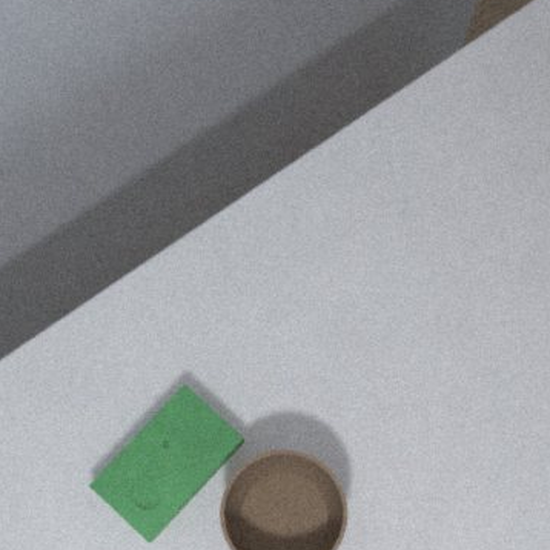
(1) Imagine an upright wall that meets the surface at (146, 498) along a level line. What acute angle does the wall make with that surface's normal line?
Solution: 1 degree
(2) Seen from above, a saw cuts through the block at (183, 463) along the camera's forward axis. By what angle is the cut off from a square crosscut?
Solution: 47 degrees
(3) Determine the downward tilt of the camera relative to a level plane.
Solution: 75 degrees
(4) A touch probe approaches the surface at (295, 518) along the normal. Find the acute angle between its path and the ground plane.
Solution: 90 degrees
